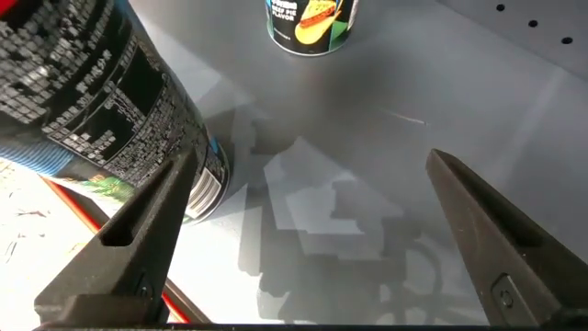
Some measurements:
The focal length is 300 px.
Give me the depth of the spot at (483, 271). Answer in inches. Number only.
3.4
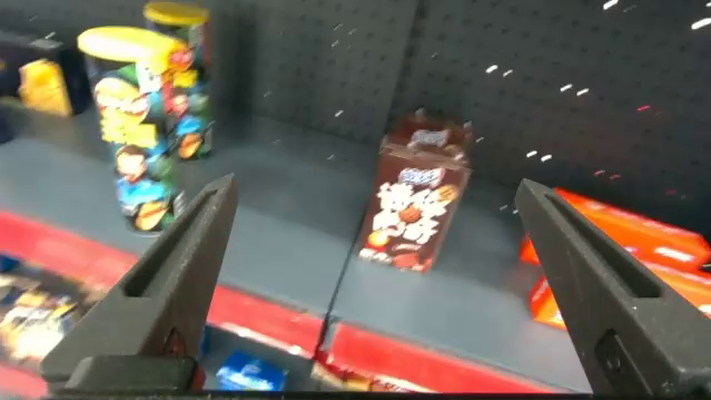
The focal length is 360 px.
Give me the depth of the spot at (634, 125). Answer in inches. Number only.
17.8
